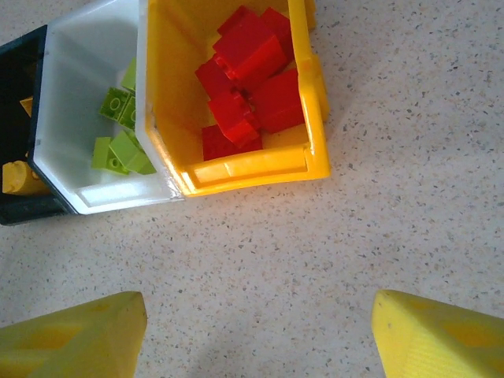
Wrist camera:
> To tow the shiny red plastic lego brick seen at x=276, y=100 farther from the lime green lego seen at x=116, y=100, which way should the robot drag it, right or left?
right
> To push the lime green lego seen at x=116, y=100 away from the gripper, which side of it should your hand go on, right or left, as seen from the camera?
right
